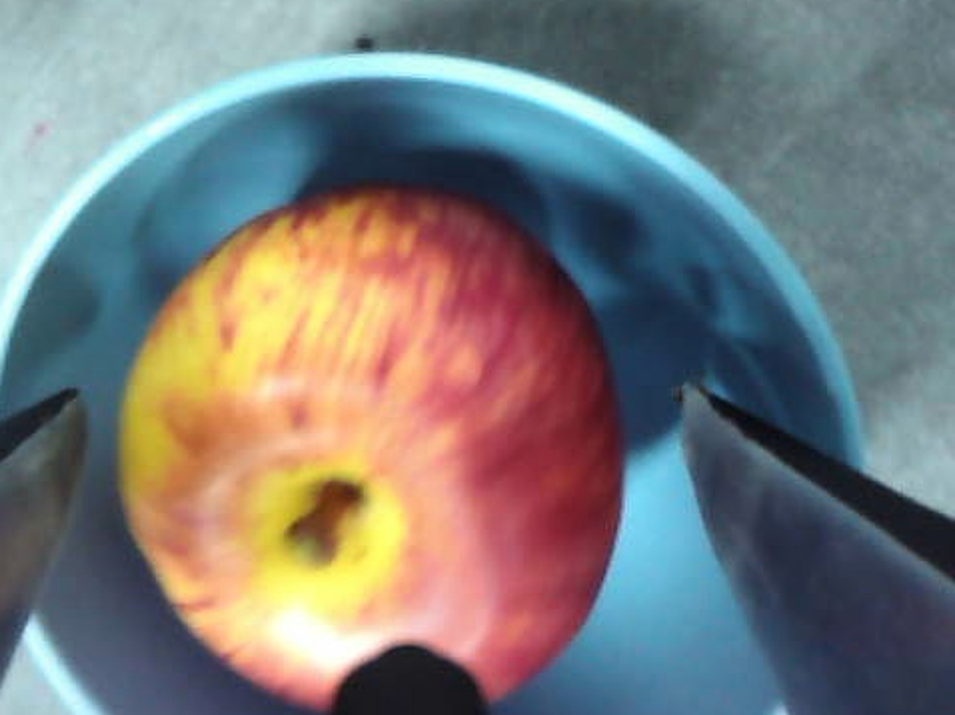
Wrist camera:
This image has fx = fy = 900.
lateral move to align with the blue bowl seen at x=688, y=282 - Right 2 inches
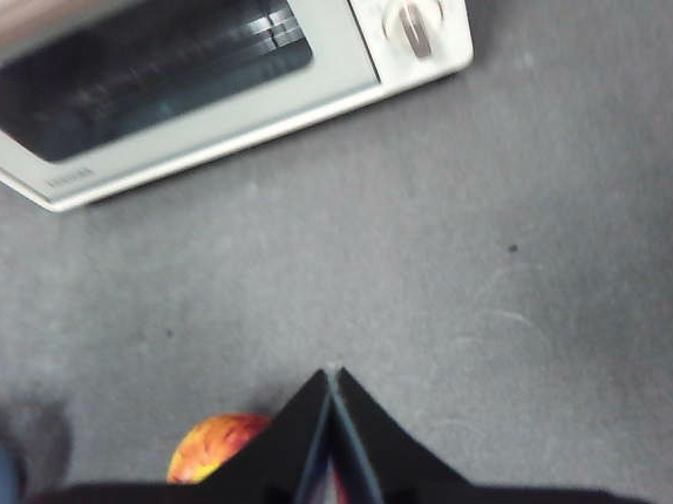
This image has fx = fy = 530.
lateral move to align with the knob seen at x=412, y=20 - Right 2 inches
